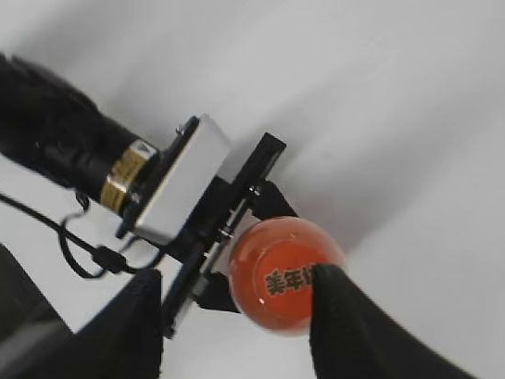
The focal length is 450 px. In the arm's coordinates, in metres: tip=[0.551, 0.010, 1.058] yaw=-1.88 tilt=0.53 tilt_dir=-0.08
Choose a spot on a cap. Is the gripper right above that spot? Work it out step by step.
Cap: pixel (281, 276)
Where the gripper would land: (255, 283)
Error right in the picture ≈ 0.010 m
Error up in the picture ≈ 0.003 m
Picture right, in the arm's axes = (cos(yaw), sin(yaw)) = (cos(-1.88), sin(-1.88)) = (-0.304, -0.953)
Picture up, in the arm's axes = (-sin(yaw), cos(yaw)) = (0.953, -0.304)
Move = error right · picture right + error up · picture up = 0.010 · (-0.304, -0.953) + 0.003 · (0.953, -0.304) = (0.000, -0.010) m
New position = tip + move = (0.551, 0.010) + (0.000, -0.010) = (0.551, 0.000) m
Length of the move = √(0.000² + (-0.010)²) = 0.010 m
Lined up (within 0.02 m)? 0.010 < 0.02, so yes
